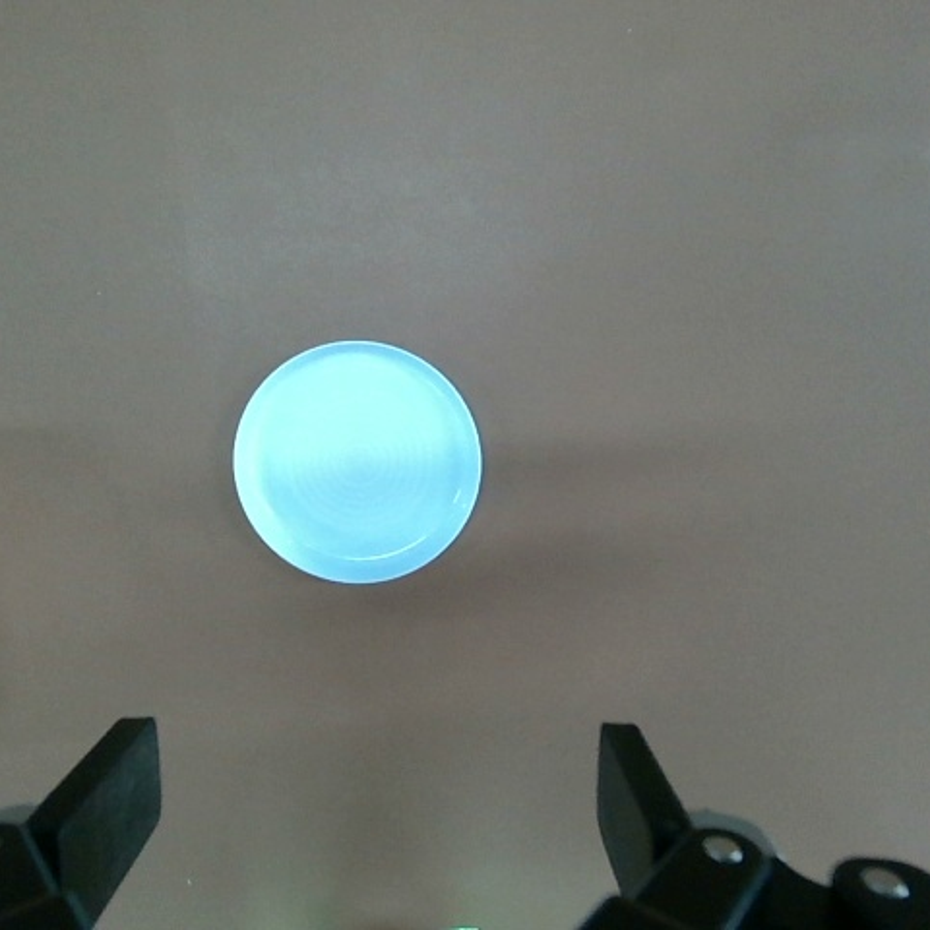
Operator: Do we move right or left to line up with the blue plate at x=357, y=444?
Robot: Left, as far as I can tell.
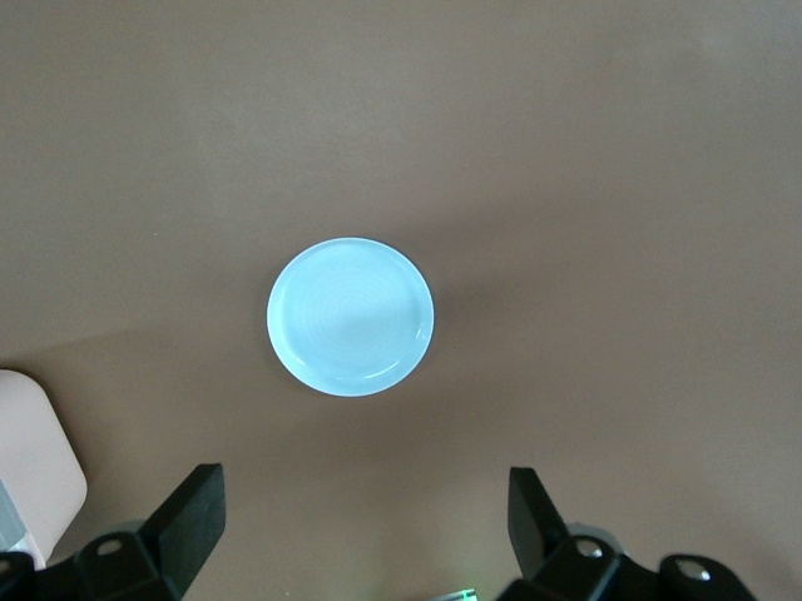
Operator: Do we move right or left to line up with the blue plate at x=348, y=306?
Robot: Left, as far as I can tell.
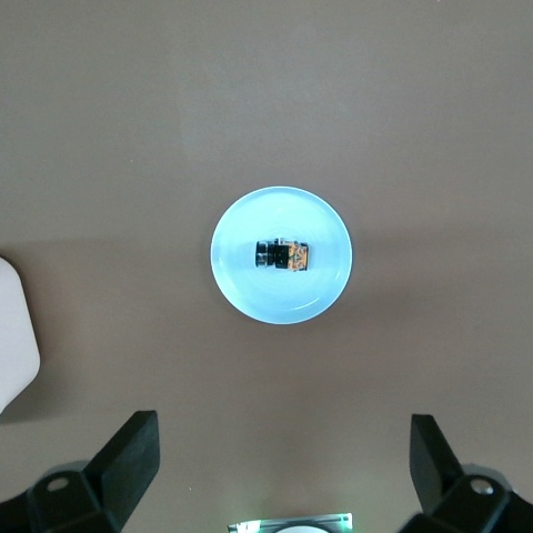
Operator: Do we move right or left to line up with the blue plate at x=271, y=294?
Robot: Left, as far as I can tell.
